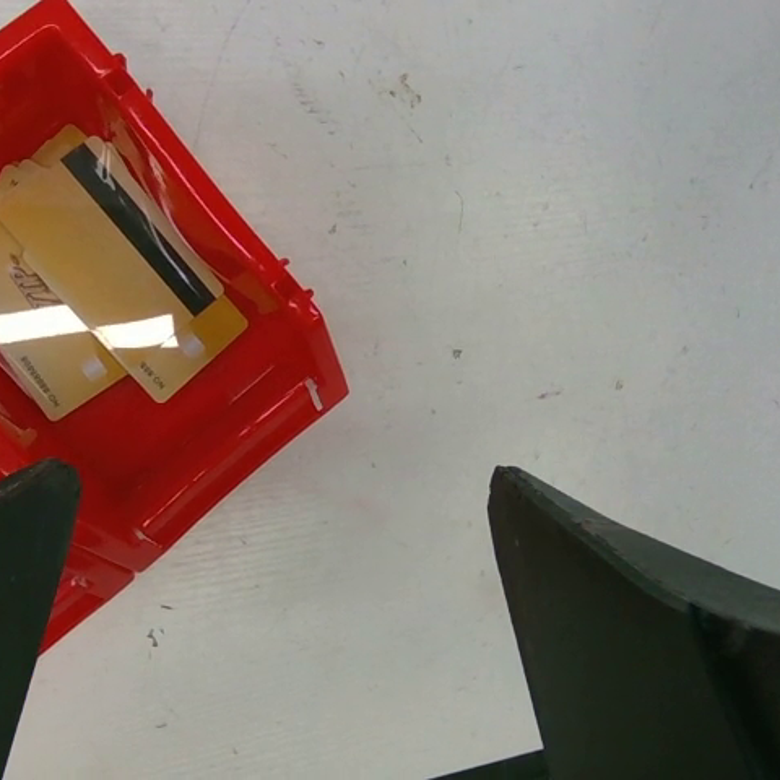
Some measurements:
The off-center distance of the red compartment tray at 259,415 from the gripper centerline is 14 millimetres left.
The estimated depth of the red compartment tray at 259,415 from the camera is 293 millimetres.
